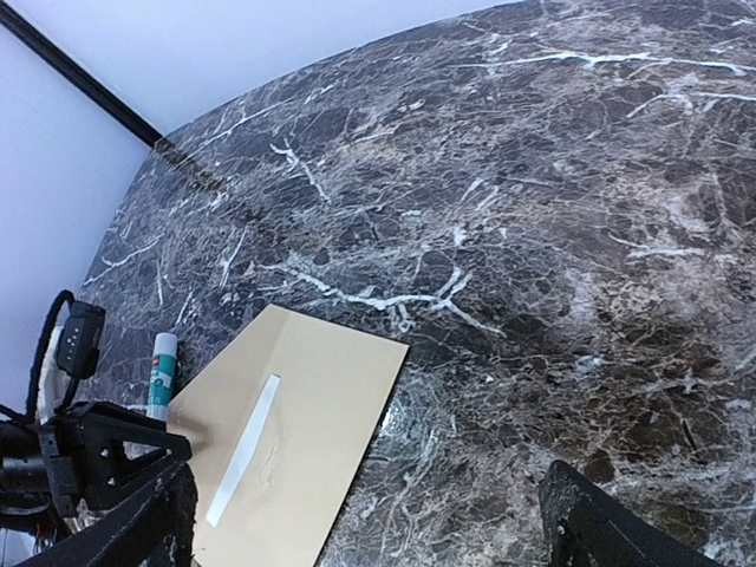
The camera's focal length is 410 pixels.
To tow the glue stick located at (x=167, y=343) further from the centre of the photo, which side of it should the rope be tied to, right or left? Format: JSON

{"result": "left"}

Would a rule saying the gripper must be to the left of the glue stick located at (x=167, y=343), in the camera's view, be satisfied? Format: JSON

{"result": "no"}

